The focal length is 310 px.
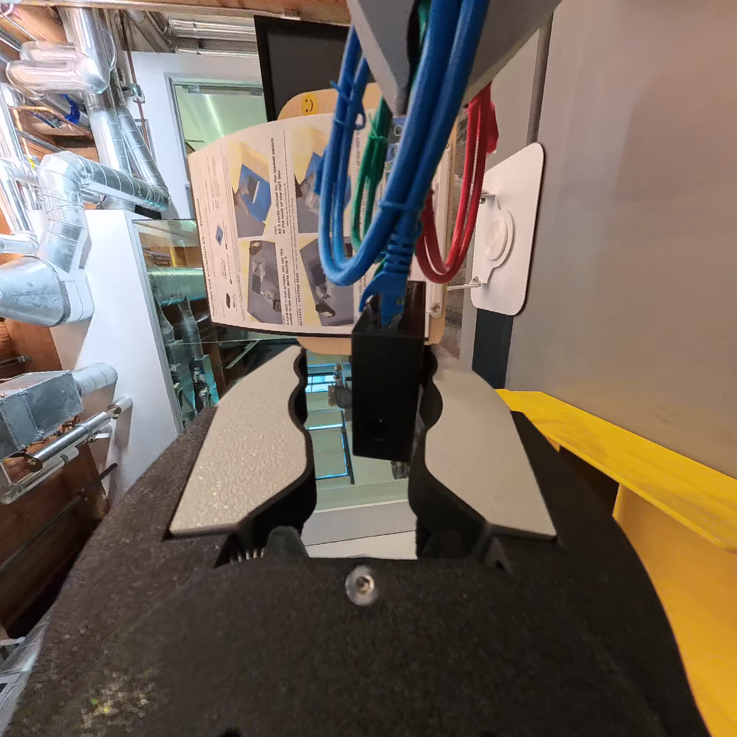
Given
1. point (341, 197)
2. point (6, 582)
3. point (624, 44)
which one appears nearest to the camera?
point (341, 197)

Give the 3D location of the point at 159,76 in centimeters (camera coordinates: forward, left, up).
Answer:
(311.9, 210.8, 294.4)

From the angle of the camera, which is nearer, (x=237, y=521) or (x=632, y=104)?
(x=237, y=521)

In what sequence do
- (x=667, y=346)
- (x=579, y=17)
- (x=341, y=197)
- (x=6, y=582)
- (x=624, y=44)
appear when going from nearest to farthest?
(x=341, y=197) < (x=667, y=346) < (x=624, y=44) < (x=579, y=17) < (x=6, y=582)

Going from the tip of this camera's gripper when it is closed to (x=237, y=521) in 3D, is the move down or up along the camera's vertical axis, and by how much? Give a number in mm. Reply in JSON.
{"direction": "down", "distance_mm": 39}

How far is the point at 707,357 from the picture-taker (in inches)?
9.48

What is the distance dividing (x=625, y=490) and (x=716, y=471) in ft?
0.28

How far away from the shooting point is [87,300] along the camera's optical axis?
93.52 inches

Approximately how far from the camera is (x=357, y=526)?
10.784 feet

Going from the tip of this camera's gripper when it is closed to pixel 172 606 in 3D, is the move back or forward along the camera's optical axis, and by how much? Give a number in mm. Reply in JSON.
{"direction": "back", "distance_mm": 97}

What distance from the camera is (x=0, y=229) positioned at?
2.24 metres

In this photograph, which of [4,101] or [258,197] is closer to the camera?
[258,197]

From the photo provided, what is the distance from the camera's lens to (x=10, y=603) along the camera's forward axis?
2269mm

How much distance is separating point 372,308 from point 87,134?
14.183ft

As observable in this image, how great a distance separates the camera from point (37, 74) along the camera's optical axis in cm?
218.4

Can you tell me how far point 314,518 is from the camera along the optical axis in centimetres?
318.8

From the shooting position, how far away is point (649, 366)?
28.4 cm

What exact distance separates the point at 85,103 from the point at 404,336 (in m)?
4.05

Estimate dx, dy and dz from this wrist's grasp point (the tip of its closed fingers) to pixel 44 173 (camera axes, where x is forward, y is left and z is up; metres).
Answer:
(1.862, 2.099, 1.258)

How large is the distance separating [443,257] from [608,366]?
0.22m

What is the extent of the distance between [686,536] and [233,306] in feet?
2.07

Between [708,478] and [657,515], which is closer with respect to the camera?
[708,478]

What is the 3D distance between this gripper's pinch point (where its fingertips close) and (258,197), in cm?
42.2

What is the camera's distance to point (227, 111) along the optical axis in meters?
3.60

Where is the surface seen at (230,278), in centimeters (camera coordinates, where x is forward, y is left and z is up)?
(53.0, 23.6, 15.4)

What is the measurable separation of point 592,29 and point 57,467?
10.615 ft

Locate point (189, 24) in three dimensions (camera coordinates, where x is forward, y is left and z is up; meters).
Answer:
(3.331, 1.925, 3.707)
